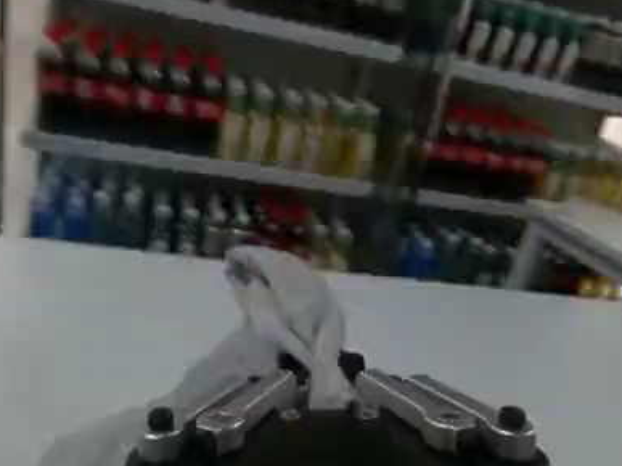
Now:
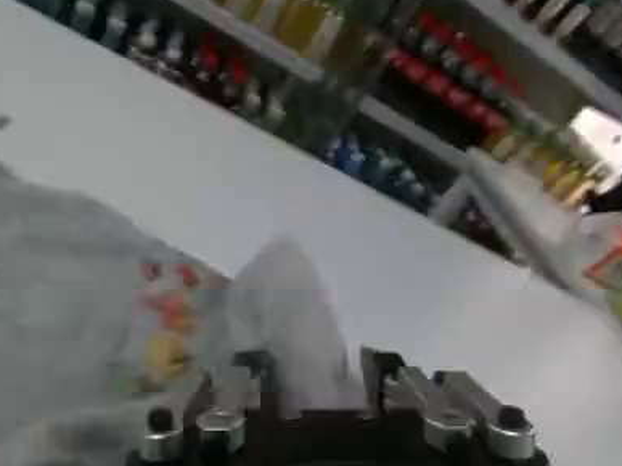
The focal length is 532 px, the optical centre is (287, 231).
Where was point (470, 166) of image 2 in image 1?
[533, 215]
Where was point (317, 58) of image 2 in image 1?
[363, 175]
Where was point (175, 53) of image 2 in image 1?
[244, 218]
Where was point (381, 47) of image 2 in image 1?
[417, 145]
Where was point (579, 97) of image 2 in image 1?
[599, 114]
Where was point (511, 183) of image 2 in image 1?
[580, 218]
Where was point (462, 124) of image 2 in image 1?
[507, 179]
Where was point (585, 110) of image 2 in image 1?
[608, 120]
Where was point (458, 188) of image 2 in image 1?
[530, 238]
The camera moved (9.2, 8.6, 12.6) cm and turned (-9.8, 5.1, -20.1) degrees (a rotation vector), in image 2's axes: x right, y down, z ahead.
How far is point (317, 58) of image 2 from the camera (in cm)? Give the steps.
In image 1: (363, 175)
Lens distortion: small
Corrected for the turn = (363, 175) rotated by (9.8, -5.1, 20.1) degrees = (348, 106)
Parallax in y = 106 − 58 = 48 px
Pixels from centre = 106 − 231 = -125 px
Depth = (focal length × move down − pixels from centre × move ahead) / parallax = (532 × 8.6 − (-125) × 12.6) / 48 = (4575.2 − (-1575)) / 48 = 6150.2 / 48 = 128.1 cm
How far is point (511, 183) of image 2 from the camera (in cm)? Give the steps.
In image 1: (580, 218)
Lens distortion: small
Corrected for the turn = (580, 218) rotated by (9.8, -5.1, 20.1) degrees = (525, 221)
Parallax in y = 221 − 183 = 38 px
Pixels from centre = 221 − 231 = -10 px
Depth = (focal length × move down − pixels from centre × move ahead) / parallax = (532 × 8.6 − (-10) × 12.6) / 38 = (4575.2 − (-126)) / 38 = 4701.2 / 38 = 123.7 cm
